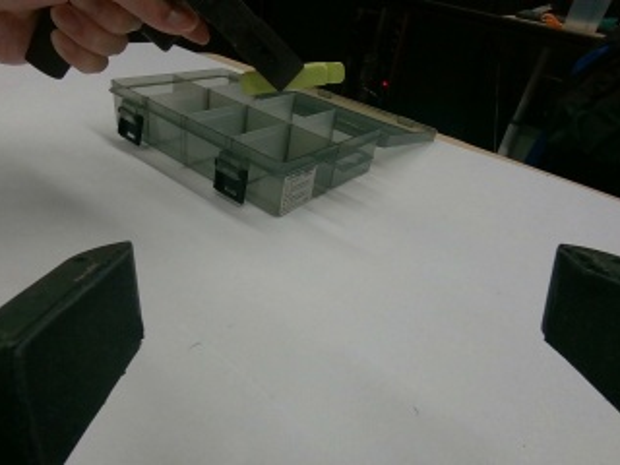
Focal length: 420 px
**Question:** For the clip at 297,74 and the spot at pixel 150,380, whose distance to the camera is larger?
**Answer:** The clip at 297,74

**Question:** How far back from the lens is the spot at pixel 208,355?
**Answer:** Approx. 0.182 m

**Question:** quick q: the spot at pixel 347,173 under 0.82 m from the cam? Write 1 for yes and 0 for no.
**Answer:** 1

